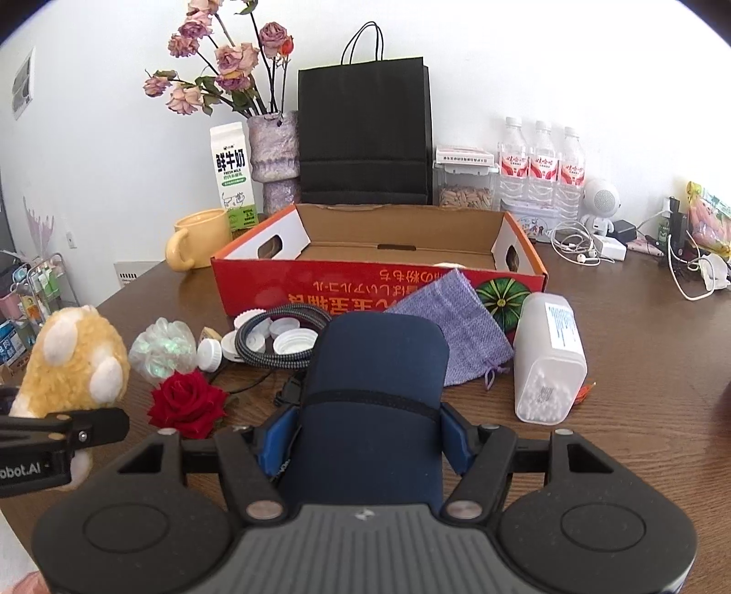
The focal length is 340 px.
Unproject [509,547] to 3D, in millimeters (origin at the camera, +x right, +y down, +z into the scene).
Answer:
(23, 35, 44)

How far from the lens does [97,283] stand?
121.2 centimetres

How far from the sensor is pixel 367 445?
113 millimetres

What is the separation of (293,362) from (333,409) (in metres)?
0.139

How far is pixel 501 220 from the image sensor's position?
44.7 centimetres

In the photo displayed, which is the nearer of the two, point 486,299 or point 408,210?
point 486,299

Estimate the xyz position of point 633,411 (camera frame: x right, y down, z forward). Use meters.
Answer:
(0.223, 0.068, 0.212)

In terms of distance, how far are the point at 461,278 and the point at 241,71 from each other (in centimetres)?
55.6

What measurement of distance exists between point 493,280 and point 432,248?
0.785 ft

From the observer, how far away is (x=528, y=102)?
51.1 cm

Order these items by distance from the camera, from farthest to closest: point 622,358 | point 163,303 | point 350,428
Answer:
point 163,303 > point 622,358 > point 350,428

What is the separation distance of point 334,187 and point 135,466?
0.642m

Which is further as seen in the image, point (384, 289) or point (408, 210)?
point (408, 210)

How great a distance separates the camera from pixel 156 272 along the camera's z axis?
51.1 cm

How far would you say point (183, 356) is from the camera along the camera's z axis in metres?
0.249

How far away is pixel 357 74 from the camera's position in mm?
496

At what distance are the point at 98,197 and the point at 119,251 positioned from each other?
0.246m

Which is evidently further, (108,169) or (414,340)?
(108,169)

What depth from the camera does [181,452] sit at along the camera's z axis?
76 mm

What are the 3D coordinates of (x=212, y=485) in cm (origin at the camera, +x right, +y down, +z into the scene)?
(-10.2, 10.2, 19.1)

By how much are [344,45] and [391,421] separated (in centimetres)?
76.2

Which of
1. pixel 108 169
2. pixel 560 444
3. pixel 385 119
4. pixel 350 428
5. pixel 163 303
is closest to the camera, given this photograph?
pixel 560 444

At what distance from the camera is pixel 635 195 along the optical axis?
0.528 m
